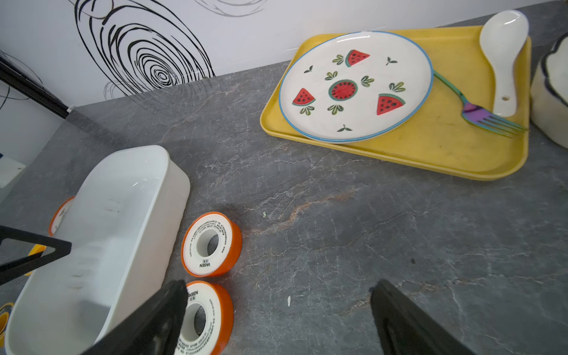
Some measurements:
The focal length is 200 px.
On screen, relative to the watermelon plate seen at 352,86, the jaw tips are lower.
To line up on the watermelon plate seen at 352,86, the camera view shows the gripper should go up.
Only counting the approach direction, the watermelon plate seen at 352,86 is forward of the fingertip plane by 10.1in.
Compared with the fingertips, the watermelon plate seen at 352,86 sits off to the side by 4.2in right.
